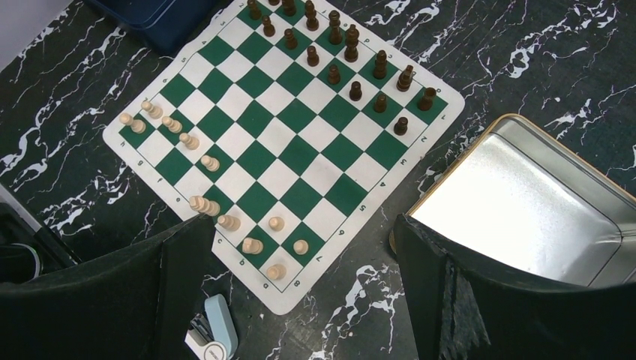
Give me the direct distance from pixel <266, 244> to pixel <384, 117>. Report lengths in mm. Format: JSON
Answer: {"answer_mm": 204}
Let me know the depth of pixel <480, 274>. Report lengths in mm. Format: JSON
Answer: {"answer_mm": 77}
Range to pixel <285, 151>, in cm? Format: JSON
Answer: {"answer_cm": 39.3}
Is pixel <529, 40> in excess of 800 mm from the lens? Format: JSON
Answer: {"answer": false}
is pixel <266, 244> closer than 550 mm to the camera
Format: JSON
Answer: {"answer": true}
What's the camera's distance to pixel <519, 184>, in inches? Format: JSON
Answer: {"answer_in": 14.1}
